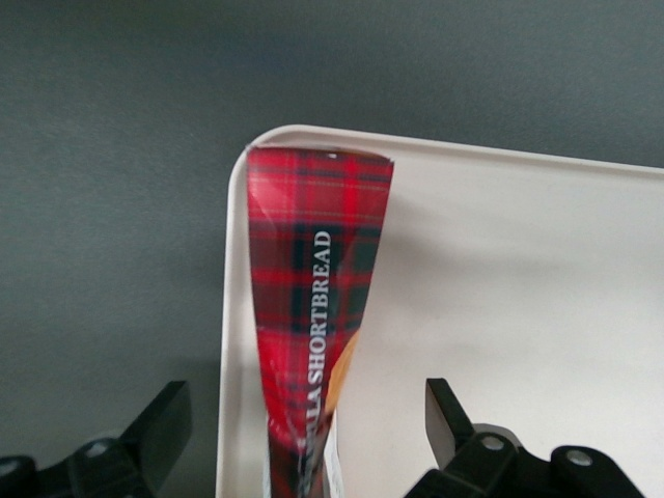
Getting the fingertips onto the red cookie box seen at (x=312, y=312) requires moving 0.6 centimetres right, 4.6 centimetres up and 5.0 centimetres back.
